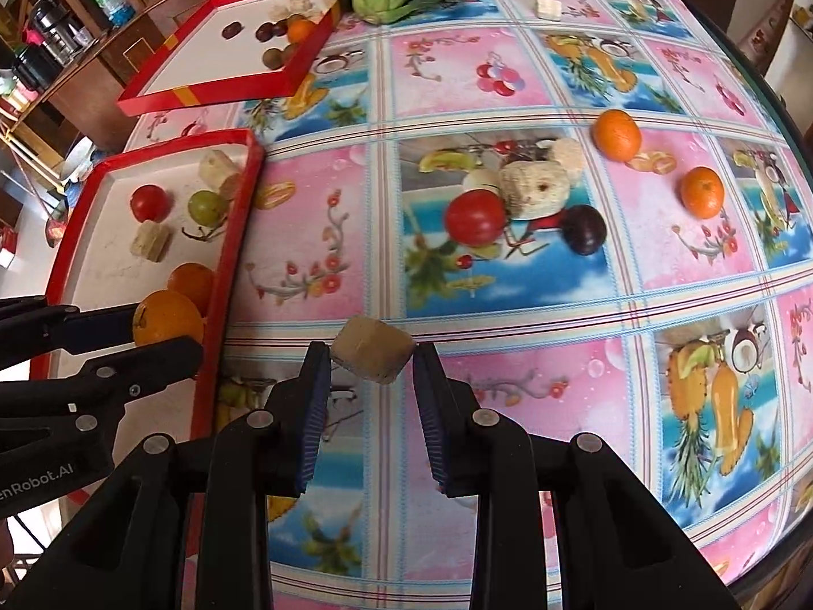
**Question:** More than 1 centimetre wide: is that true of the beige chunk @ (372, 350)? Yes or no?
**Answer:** Yes

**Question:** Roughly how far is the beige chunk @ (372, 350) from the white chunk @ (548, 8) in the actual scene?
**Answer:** 37.7 centimetres

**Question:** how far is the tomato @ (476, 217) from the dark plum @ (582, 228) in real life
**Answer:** 6.1 centimetres

